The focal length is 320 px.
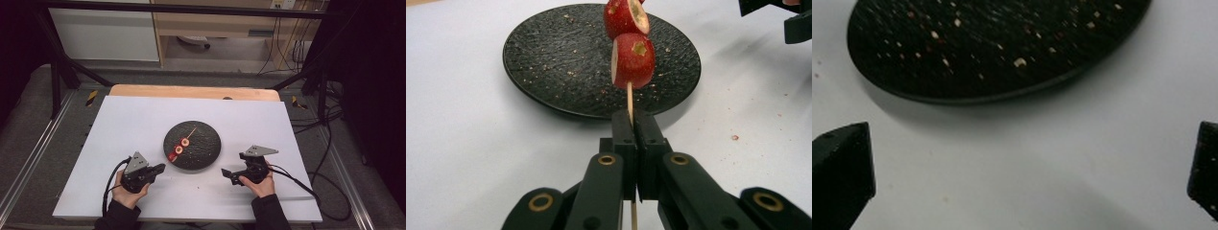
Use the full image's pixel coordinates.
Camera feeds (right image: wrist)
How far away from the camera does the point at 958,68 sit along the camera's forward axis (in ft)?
0.61

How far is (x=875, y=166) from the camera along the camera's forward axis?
17.2 centimetres

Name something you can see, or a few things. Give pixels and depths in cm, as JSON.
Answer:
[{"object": "plate", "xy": [1005, 14], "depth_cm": 21.7}]

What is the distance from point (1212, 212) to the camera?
8.3cm

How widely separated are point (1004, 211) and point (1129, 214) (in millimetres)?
54

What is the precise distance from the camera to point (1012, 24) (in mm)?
210

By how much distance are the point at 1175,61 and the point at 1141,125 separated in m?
0.05

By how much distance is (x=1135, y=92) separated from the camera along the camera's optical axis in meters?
0.17

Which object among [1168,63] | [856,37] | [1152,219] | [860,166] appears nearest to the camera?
[860,166]

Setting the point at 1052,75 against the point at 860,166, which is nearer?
the point at 860,166

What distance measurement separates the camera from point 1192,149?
15.2cm

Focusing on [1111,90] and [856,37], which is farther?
[856,37]

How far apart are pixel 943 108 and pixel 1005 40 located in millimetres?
58

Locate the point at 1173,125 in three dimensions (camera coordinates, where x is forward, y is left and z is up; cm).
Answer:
(16.1, -7.7, -0.5)

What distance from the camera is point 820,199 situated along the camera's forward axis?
0.07 m

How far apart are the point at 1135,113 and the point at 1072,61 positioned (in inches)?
1.63

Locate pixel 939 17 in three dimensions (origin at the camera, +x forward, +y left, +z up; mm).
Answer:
(227, 55, 71)

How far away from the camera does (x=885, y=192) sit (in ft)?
0.53
